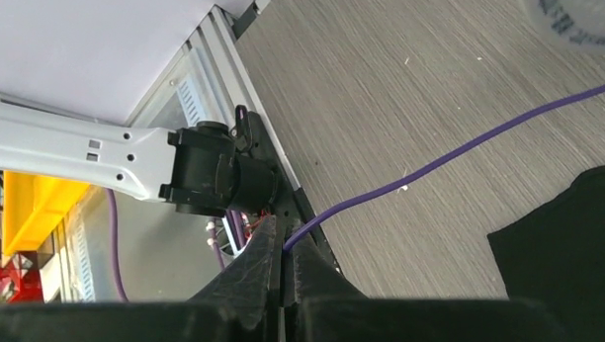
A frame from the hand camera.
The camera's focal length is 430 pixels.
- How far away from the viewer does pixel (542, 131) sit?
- 13.1 in
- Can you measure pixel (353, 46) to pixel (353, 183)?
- 5.9 in
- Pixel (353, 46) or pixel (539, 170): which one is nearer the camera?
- Pixel (539, 170)
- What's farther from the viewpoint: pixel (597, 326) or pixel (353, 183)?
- Pixel (353, 183)
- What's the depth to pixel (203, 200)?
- 15.3 in
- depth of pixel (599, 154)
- 12.0 in
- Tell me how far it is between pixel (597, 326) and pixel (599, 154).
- 4.6 in
